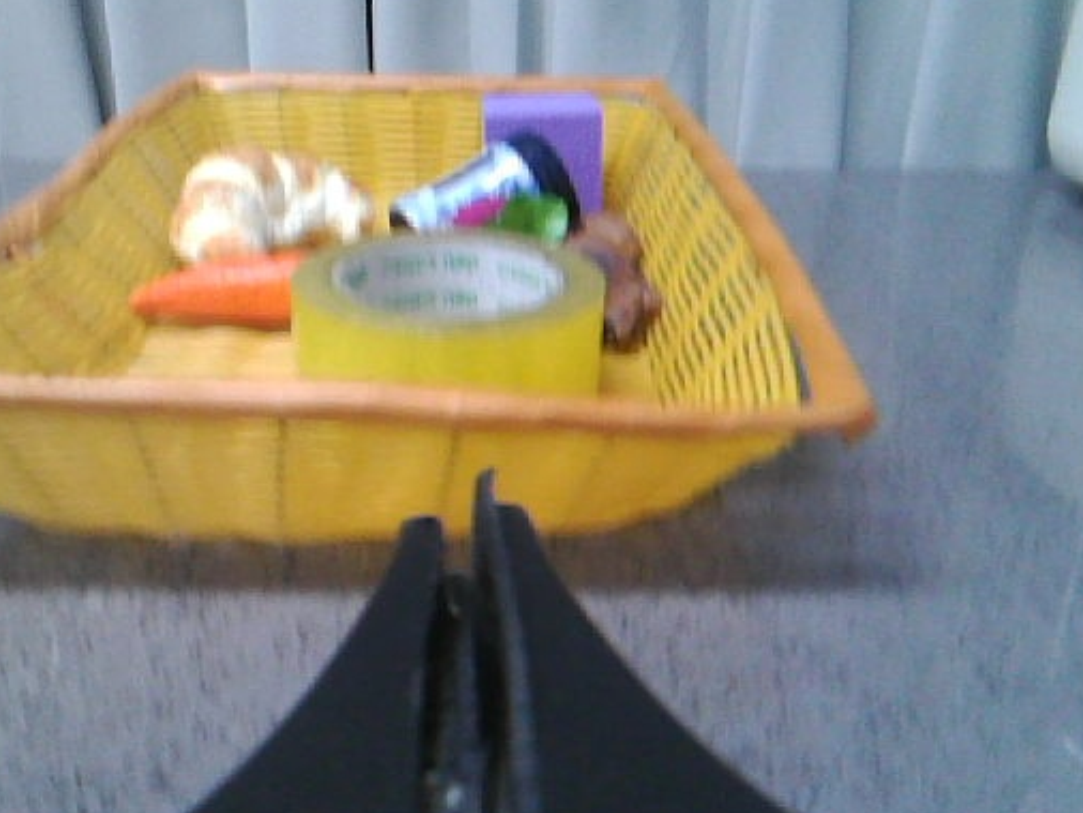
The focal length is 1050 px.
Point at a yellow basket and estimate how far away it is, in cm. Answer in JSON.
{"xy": [95, 446], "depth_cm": 28.8}
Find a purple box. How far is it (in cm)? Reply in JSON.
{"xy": [566, 116], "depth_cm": 53.0}
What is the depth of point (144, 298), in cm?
44.9
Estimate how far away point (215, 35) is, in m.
0.759
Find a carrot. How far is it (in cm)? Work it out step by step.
Location: (247, 287)
Edge pixels: (218, 259), (218, 321)
Size in pixels = 321 - 259 = 62 px
Physical size ≈ 2.6 cm
Depth = focal length · physical size / size in pixels = 1050 · 2.6 / 62 = 44.0 cm
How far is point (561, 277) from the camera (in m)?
0.374
